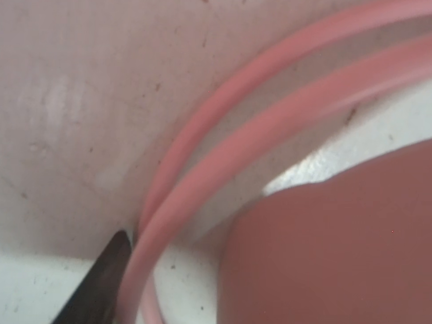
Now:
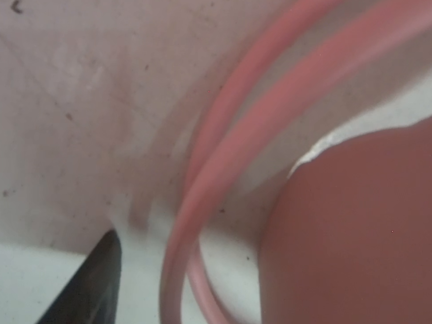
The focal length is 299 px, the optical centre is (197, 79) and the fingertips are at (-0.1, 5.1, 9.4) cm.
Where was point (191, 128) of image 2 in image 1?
[136, 197]
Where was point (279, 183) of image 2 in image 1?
[224, 230]
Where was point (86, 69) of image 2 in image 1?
[37, 155]
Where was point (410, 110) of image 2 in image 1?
[326, 167]
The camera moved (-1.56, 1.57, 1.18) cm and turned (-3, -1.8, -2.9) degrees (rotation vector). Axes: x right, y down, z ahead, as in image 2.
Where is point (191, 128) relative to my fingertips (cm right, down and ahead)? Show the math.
Match in image 1: (136, 197)
Lens distortion: small
Without the rotation = (136, 197) rotated by (3, 1.8, 2.9) degrees = (141, 176)
Parallax in x = 141 - 191 = -50 px
Pixels from centre = 141 - 197 = -56 px
Depth = (focal length · move right - pixels from centre · move ahead) / parallax = (299 · (-1.56) - (-56) · 1.18) / (-50) = (-466.44 - (-66.08)) / (-50) = -400.36 / (-50) = 8.0 cm
Right of the camera = (x - centre x) · depth / focal length = (191 - 197) · 8.0 / 299 = -0.2 cm
Down from the camera = (y - centre y) · depth / focal length = (128 - 79) · 8.0 / 299 = 1.3 cm
Offset = (right, down, depth) - fingertips = (-0.2, 1.3, 8.0) - (-0.1, 5.1, 9.4) = (-0.1, -3.8, -1.4) cm
Would the fingertips close on that exact spot? no
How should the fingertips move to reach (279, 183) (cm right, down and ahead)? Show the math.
Match in image 1: (224, 230)
Lens distortion: small
Without the rotation = (224, 230) rotated by (3, 1.8, 2.9) degrees = (226, 213)
Parallax in x = 226 - 279 = -53 px
Pixels from centre = 226 - 197 = 29 px
Depth = (focal length · move right - pixels from centre · move ahead) / parallax = (299 · (-1.56) - 29 · 1.18) / (-53) = (-466.44 - 34.22) / (-53) = -500.66 / (-53) = 9.4 cm
Right of the camera ≈ 2.6 cm
Down from the camera ≈ 3.1 cm
Offset = (right, down, depth) - fingertips = (2.6, 3.1, 9.4) - (-0.1, 5.1, 9.4) = (2.7, -2.0, 0.0) cm
Would the fingertips close on that exact spot? maybe
